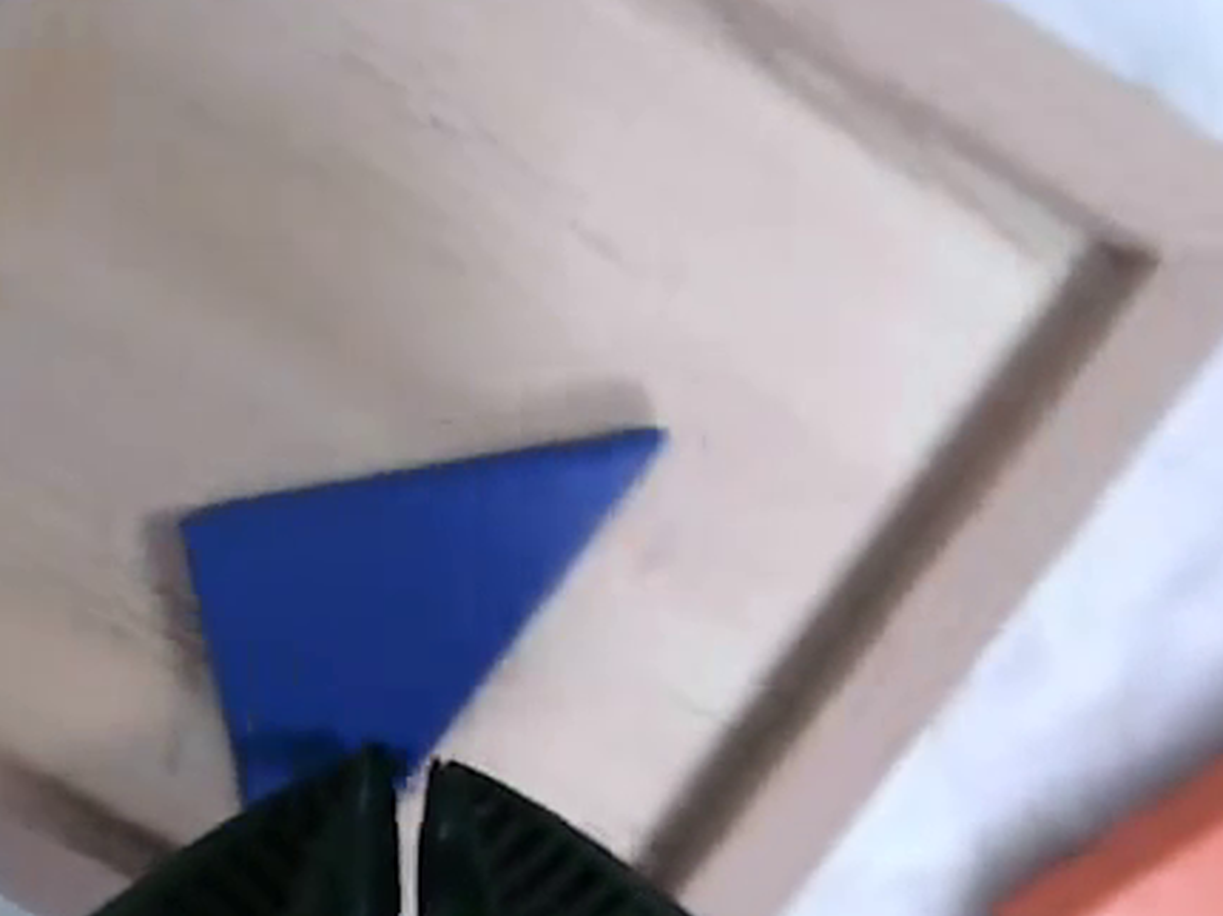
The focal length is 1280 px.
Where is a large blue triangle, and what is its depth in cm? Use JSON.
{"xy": [388, 598], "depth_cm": 12.7}
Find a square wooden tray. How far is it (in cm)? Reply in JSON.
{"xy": [1113, 229], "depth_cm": 11.5}
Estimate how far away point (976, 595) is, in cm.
12.6
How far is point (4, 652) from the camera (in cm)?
13.3
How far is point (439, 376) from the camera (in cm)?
12.4
